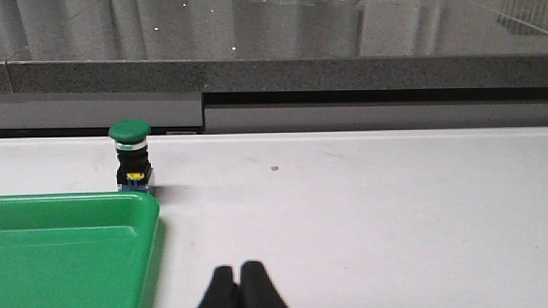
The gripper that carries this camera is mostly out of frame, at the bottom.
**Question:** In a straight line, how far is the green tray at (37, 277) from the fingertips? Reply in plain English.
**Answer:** I'd put it at 303 millimetres.

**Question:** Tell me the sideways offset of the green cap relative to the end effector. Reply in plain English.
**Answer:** Approximately 103 millimetres left.

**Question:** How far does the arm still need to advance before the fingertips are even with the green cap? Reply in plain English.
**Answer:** About 316 millimetres, forward only.

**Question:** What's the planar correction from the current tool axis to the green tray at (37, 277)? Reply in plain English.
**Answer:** Shift 158 millimetres left and 137 millimetres down.

